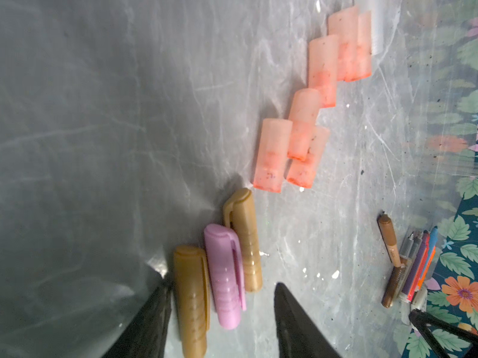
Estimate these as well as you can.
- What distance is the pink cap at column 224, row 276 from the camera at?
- 10.2 cm.
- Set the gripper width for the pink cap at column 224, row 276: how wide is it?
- 1.8 cm.
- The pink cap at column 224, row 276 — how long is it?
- 5.9 cm.
